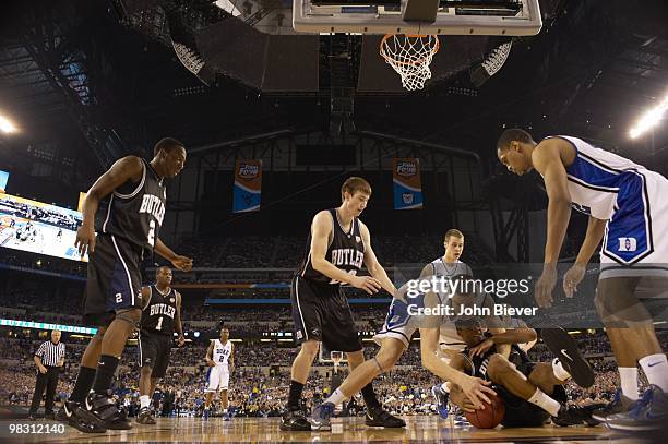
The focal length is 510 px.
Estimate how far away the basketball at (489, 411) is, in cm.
333.6
